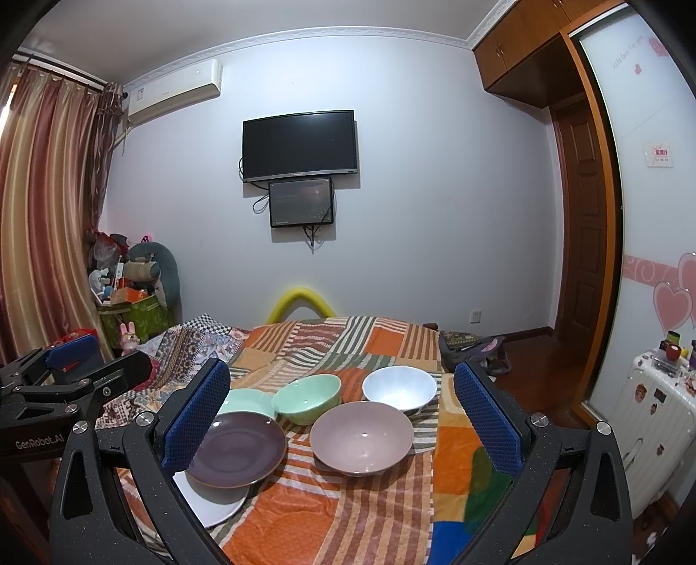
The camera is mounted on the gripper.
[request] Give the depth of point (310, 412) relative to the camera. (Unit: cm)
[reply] 43 cm
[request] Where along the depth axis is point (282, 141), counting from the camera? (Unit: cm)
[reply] 147 cm
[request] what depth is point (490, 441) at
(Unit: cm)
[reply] 8 cm
